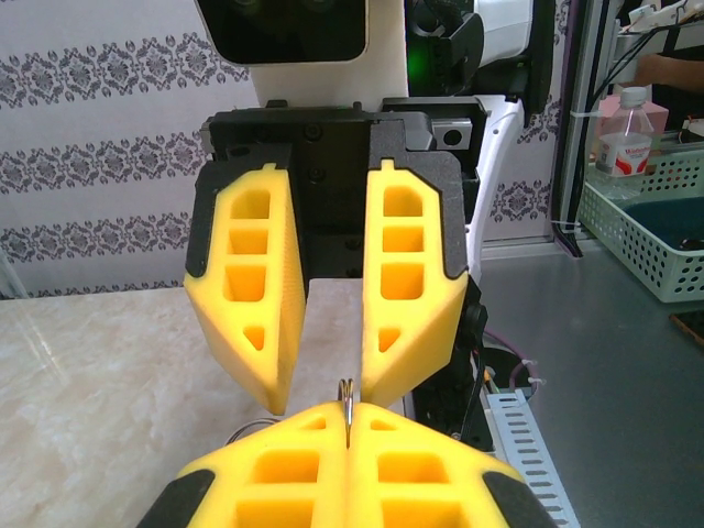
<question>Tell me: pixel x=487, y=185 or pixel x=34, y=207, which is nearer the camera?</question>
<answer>Pixel x=487, y=185, it seems.</answer>
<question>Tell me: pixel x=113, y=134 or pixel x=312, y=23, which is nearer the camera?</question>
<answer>Pixel x=312, y=23, it seems.</answer>
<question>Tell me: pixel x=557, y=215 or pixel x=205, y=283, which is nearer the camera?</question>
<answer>Pixel x=205, y=283, it seems.</answer>
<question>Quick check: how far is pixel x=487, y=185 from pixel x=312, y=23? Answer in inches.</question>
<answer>Just about 12.7 in.</answer>
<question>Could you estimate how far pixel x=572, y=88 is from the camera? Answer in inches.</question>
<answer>The camera is 24.0 in from pixel x=572, y=88.</answer>
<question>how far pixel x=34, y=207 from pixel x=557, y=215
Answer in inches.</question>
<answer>About 35.1 in apart.</answer>
